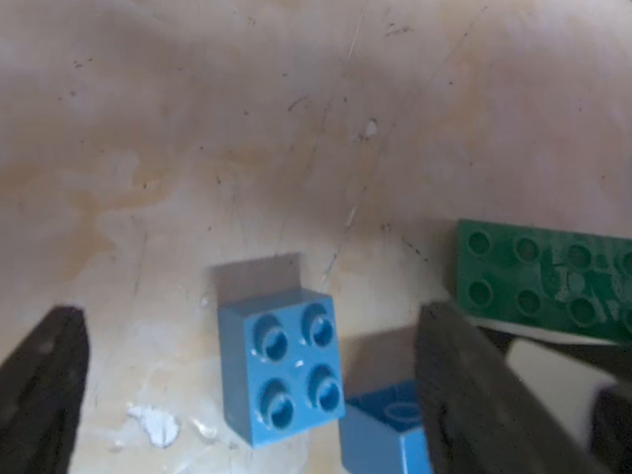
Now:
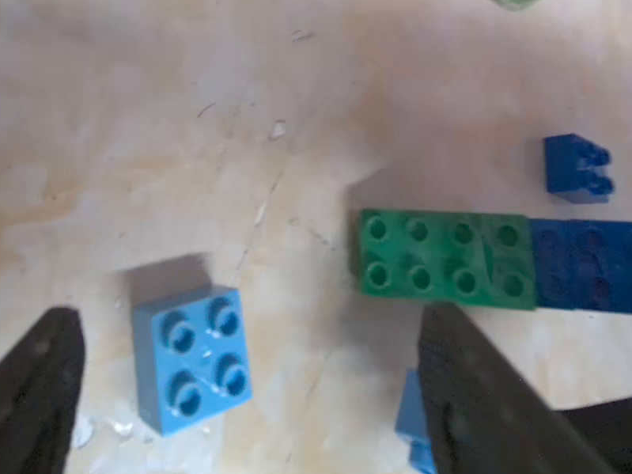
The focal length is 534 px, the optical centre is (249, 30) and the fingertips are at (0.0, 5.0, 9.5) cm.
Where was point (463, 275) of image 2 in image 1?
[580, 303]
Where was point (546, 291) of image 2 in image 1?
out of view
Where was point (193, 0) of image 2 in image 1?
out of view
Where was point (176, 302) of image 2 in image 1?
[268, 305]
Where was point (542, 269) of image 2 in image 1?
out of view
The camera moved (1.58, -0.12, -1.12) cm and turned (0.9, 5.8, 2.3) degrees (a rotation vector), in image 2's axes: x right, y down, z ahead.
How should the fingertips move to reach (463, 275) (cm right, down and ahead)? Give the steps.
In image 1: (580, 303)
Lens distortion: small
Without the rotation = (580, 303) rotated by (-0.9, -5.8, -2.3) degrees = (522, 286)
Disparity in x = 522 − 463 = 59 px
Pixels from centre = 522 − 249 = 273 px
Depth = (focal length × move right − pixels from centre × move ahead) / disparity = (534 × 1.58 − 273 × (-1.12)) / 59 = (843.72 − (-305.76)) / 59 = 1149.48 / 59 = 19.5 cm
Right of the camera ≈ 7.8 cm
Down from the camera ≈ 8.4 cm
From the fingertips = (right, down, depth) − fingertips = (7.8, 8.4, 19.5) − (0.0, 5.0, 9.5) = (7.8, 3.4, 10.0) cm
If I closed now, would that point be between the fingertips? no
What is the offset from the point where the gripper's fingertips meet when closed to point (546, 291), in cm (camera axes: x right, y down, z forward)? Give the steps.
In image 1: out of view, so can't triangulate
Estimated depth ≈ 20.5 cm
Right of the camera ≈ 11.4 cm
Down from the camera ≈ 9.4 cm
From the fingertips = (right, down, depth) − fingertips = (11.4, 9.4, 20.5) − (0.0, 5.0, 9.5) = (11.4, 4.4, 11.0) cm
If I closed now, would that point be between the fingertips? no
